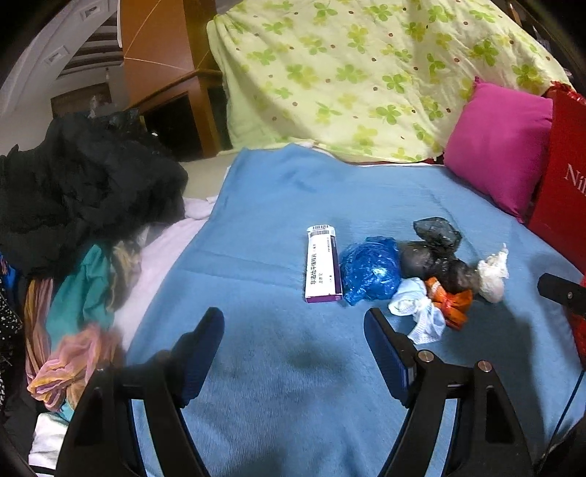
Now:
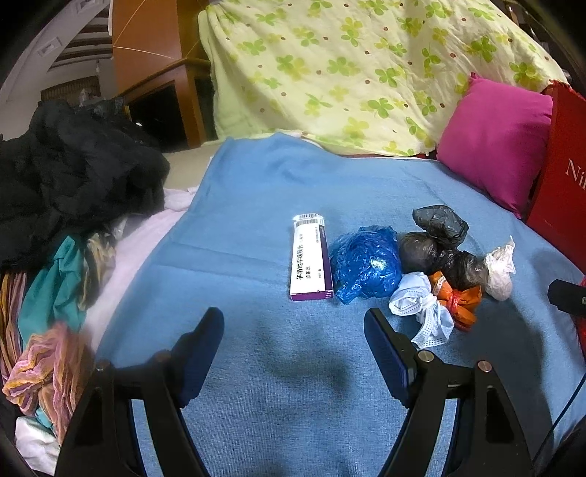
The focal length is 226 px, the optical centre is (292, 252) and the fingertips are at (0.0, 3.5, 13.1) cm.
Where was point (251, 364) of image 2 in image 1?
[271, 355]
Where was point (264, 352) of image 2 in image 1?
[282, 345]
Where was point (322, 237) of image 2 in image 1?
[333, 246]
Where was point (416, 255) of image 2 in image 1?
[415, 262]
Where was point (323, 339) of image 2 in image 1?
[332, 335]
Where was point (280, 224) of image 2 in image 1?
[294, 233]
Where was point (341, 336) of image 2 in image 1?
[348, 332]
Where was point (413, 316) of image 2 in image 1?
[409, 316]
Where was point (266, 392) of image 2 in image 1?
[285, 378]
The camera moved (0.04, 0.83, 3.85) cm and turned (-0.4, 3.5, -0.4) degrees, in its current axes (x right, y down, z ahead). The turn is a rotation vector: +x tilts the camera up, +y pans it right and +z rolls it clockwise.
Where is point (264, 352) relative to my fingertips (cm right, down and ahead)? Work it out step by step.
In image 1: (282, 345)
Lens distortion: small
With the camera's turn undone = (282, 345) rotated by (0.4, -3.5, 0.4) degrees = (268, 343)
Shift in y = 343 − 352 = -9 px, too small to triangulate
Depth by eye ≈ 19.4 cm
Right of the camera ≈ -2.6 cm
Down from the camera ≈ 9.3 cm
Offset = (right, down, depth) − fingertips = (-2.6, 9.3, 19.4) − (0.0, 3.5, 13.1) = (-2.6, 5.8, 6.3) cm
Between the fingers? no
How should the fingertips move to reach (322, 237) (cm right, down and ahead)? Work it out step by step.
In image 1: (333, 246)
Lens distortion: small
With the camera's turn undone = (333, 246) rotated by (0.4, -3.5, 0.4) degrees = (319, 245)
Shift in y = 245 − 237 = 8 px, too small to triangulate
Depth by eye ≈ 27.6 cm
Right of the camera = (x − centre x) × depth / focal length = (322 − 292) × 27.6 / 226 = 3.7 cm
Down from the camera = (y − centre y) × depth / focal length = (237 − 252) × 27.6 / 226 = -1.8 cm
Offset = (right, down, depth) − fingertips = (3.7, -1.8, 27.6) − (0.0, 3.5, 13.1) = (3.7, -5.3, 14.5) cm
Between the fingers? no
